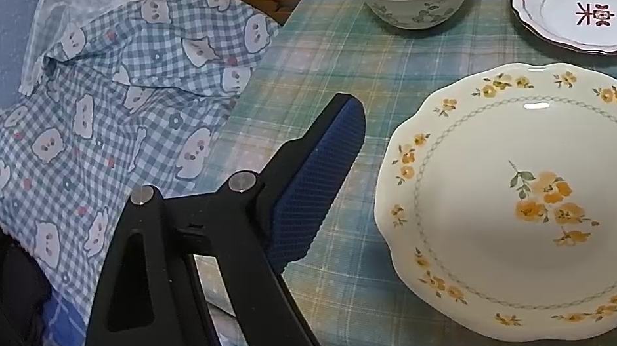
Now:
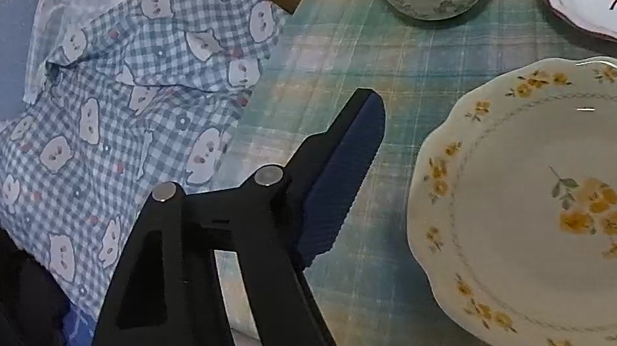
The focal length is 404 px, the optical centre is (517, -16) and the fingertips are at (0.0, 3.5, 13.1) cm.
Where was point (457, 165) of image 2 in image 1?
[424, 154]
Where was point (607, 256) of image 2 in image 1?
[558, 243]
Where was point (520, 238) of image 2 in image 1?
[478, 222]
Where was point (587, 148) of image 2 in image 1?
[544, 145]
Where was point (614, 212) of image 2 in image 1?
[566, 203]
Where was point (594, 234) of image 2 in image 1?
[547, 222]
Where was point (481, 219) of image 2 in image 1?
[442, 202]
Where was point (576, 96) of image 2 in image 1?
[537, 98]
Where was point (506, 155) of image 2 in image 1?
[469, 148]
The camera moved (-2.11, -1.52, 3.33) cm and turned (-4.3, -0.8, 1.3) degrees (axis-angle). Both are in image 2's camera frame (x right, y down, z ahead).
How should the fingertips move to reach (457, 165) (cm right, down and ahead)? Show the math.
Same point in image 1: (424, 154)
Lens distortion: large, but it has little effect on this depth
With the camera's turn undone = (424, 154) rotated by (4.3, 0.8, -1.3) degrees = (436, 121)
Shift in y = 121 - 165 = -44 px
Pixels from centre = 121 - (-16) = 137 px
Depth = (focal length * move down - pixels from centre * move ahead) / shift = (404 * (-1.52) - 137 * 3.33) / (-44) = (-614.08 - 456.21) / (-44) = -1070.29 / (-44) = 24.3 cm
Right of the camera ~ -3.9 cm
Down from the camera ~ 11.8 cm
From the fingertips = (right, down, depth) - fingertips = (-3.9, 11.8, 24.3) - (0.0, 3.5, 13.1) = (-3.9, 8.3, 11.2) cm
Is that point where the fingertips would close? no
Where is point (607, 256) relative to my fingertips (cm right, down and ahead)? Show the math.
Same point in image 1: (558, 243)
Lens distortion: too large to triangulate
Depth ~ 19.9 cm
Right of the camera ~ 5.5 cm
Down from the camera ~ 16.4 cm
From the fingertips = (right, down, depth) - fingertips = (5.5, 16.4, 19.9) - (0.0, 3.5, 13.1) = (5.5, 12.9, 6.8) cm
Is that point where the fingertips would close? no
